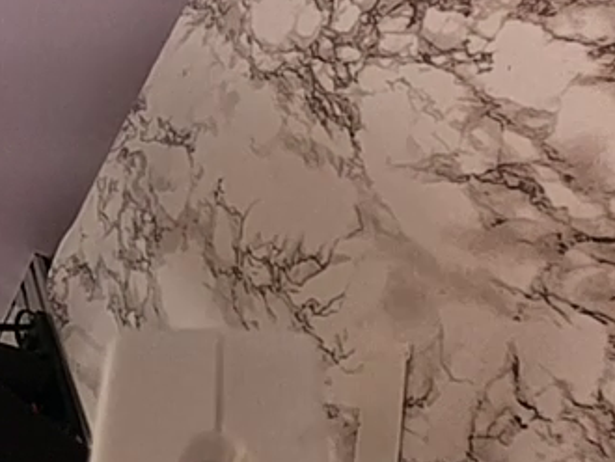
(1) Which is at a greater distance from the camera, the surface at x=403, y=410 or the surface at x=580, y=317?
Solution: The surface at x=403, y=410.
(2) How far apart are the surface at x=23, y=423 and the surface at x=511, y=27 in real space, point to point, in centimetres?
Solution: 27.3 centimetres.
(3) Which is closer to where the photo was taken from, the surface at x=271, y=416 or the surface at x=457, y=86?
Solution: The surface at x=271, y=416.
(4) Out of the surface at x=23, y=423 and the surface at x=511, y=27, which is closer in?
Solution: The surface at x=23, y=423.
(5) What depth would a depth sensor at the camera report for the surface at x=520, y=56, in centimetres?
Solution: 28.8 centimetres.
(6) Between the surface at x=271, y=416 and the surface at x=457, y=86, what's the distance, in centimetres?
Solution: 27.5 centimetres.
